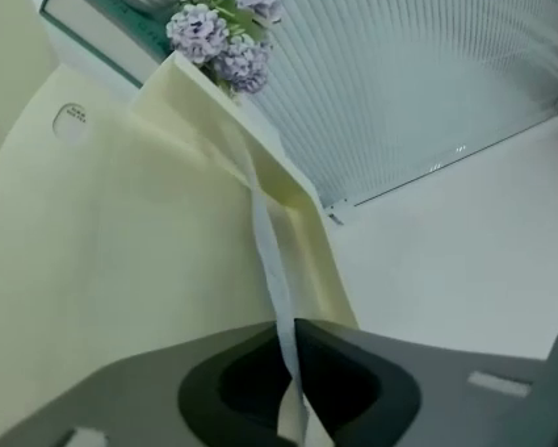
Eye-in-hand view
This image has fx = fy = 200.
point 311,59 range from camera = 0.361 m.
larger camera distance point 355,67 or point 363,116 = Point 363,116.
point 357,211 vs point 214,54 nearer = Point 214,54.
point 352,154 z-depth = 0.649 m.
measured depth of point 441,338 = 0.708 m.
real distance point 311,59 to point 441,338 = 1.237 m.
